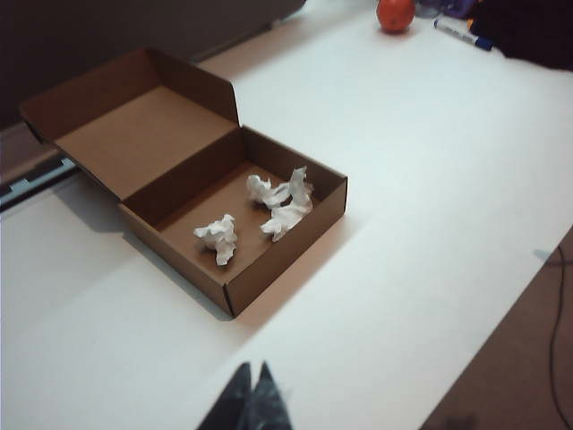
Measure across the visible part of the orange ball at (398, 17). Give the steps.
True size ≈ 7.3 cm
Edges: (377, 17), (413, 17)
Size in pixels = 413 - 377 = 36 px
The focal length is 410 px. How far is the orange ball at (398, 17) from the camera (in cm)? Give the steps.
Depth = focal length · true size / size in pixels = 410 · 7.3 / 36 = 83.1 cm
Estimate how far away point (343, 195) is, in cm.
50.3
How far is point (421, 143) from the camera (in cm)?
62.4
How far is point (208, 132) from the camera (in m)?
0.566
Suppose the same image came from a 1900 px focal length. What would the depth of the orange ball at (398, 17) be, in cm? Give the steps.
Depth = focal length · true size / size in pixels = 1900 · 7.3 / 36 = 385.3 cm
